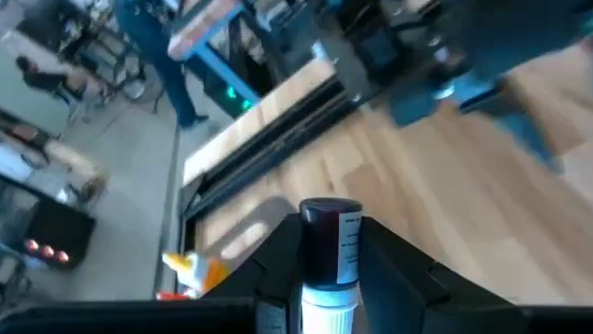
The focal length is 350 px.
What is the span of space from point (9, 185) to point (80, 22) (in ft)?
7.937

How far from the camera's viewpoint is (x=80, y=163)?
3.944 metres

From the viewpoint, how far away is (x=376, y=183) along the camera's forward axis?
36.6 cm

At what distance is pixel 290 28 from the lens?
2321 mm

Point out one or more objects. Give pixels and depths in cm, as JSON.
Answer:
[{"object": "tiny dark-and-white food coloring bottle", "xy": [329, 260], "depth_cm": 9.4}]

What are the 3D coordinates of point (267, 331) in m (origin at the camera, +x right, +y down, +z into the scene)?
(-0.003, 0.018, 0.037)

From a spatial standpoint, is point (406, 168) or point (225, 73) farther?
point (225, 73)

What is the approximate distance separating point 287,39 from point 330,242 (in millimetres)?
2421

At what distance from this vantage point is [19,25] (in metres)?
4.271

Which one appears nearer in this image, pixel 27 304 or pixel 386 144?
pixel 386 144

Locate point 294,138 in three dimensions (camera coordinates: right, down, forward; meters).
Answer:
(-0.003, -0.039, 0.475)

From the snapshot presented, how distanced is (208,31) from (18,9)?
4.365 m

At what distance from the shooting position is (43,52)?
14.580ft

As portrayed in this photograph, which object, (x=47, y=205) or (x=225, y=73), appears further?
(x=47, y=205)

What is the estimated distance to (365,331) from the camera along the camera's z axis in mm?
282

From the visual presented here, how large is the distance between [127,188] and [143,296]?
1435 mm

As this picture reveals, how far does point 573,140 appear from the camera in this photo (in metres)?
0.266

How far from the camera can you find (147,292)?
2087 mm
